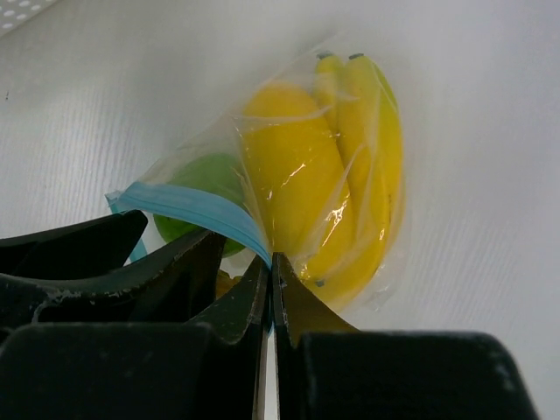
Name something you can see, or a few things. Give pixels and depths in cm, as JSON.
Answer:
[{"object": "zip-top bag", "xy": [382, 277], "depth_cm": 27.1}, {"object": "oval fruit", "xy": [284, 166], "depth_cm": 19.8}]

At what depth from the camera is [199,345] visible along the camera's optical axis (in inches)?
1.31

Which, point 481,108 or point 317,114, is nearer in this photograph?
point 317,114

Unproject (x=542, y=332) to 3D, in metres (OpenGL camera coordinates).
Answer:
(0.221, -0.100, -0.284)

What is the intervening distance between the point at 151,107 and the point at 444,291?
26.6 cm

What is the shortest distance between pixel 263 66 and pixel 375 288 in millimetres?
188

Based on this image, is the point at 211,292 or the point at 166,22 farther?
the point at 166,22

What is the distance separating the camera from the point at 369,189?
0.689ft

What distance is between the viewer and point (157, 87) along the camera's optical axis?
241 mm

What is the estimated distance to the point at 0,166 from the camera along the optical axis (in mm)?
247

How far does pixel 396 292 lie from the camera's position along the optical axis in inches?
10.77

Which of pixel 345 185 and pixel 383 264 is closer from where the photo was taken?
pixel 345 185

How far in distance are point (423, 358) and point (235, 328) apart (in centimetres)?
4.7

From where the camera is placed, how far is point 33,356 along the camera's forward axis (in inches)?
1.27

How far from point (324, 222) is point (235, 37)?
14.4cm

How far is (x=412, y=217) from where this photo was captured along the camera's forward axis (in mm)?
263

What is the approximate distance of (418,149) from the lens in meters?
0.253

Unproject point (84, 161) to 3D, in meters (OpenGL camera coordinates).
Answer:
(-0.143, 0.038, -0.248)
